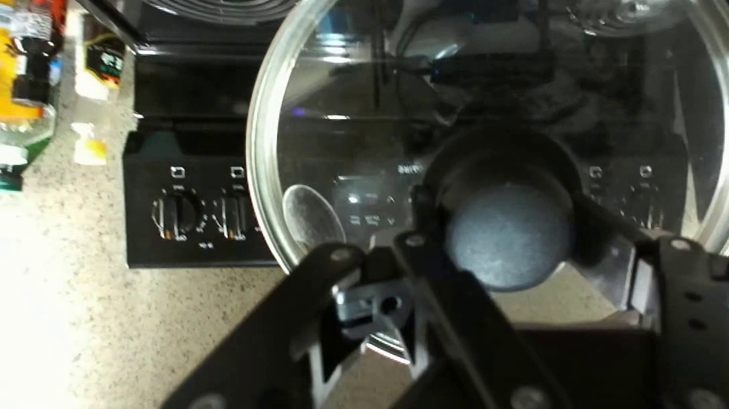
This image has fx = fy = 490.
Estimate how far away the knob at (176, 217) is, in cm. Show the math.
Physical size ≈ 6.1 cm
Edge pixels: (176, 192), (176, 240)
Apparent size = 240 − 192 = 48 px
Depth = focal length × physical size ÷ apparent size = 490 × 6.1 ÷ 48 = 62.3 cm
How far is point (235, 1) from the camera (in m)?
0.53
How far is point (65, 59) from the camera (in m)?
0.65
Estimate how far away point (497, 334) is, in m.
0.08
